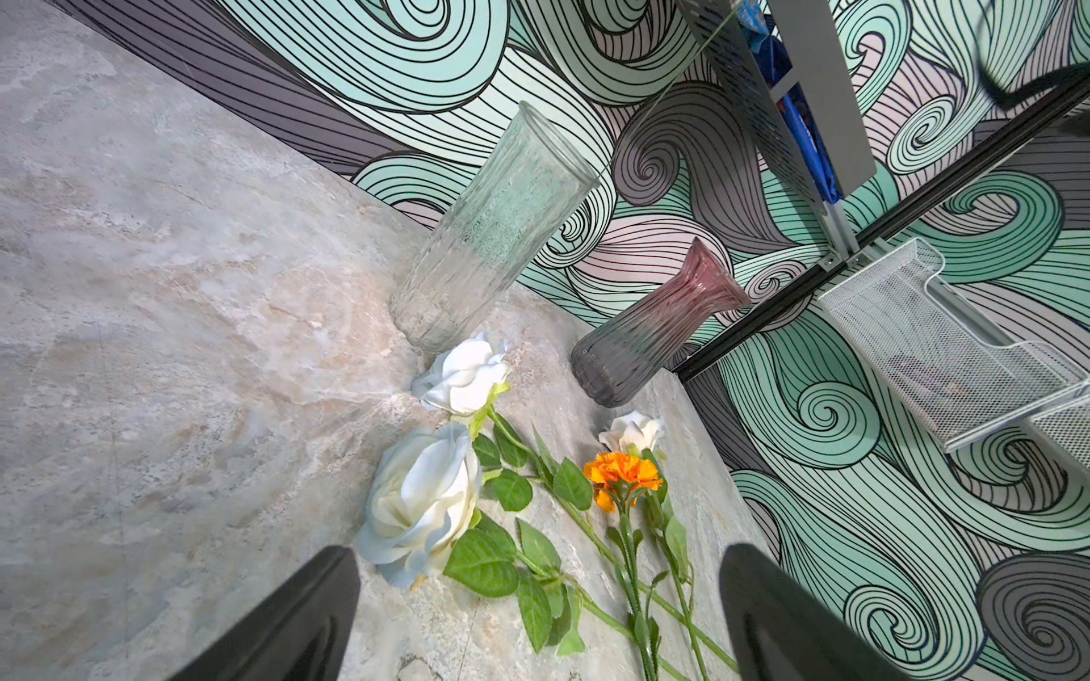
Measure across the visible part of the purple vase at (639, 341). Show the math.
Actual size ≈ 21.7 cm
Opposite edges: (583, 389), (724, 269)
Apparent size = √((724 - 583)² + (389 - 269)²) = 185 px
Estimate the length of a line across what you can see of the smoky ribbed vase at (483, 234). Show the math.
Actual size ≈ 7.2 cm
Opposite edges: (451, 207), (523, 268)
Apparent size = √((523 - 451)² + (268 - 207)²) = 94 px
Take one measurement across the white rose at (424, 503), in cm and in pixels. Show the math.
Actual size ≈ 6.3 cm
Opposite edges: (371, 487), (471, 518)
Apparent size = √((471 - 371)² + (518 - 487)²) = 105 px
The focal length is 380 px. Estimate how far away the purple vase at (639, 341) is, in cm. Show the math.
Depth = focal length × actual size / apparent size = 380 × 21.7 / 185 = 44.6 cm
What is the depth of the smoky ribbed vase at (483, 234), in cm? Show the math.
Depth = focal length × actual size / apparent size = 380 × 7.2 / 94 = 29.1 cm
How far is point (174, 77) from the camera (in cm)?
36.0
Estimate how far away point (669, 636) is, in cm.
35.2
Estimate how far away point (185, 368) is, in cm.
21.2
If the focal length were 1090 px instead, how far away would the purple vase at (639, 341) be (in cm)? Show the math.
Depth = focal length × actual size / apparent size = 1090 × 21.7 / 185 = 127.9 cm
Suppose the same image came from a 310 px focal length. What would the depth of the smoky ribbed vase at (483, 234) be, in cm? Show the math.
Depth = focal length × actual size / apparent size = 310 × 7.2 / 94 = 23.7 cm
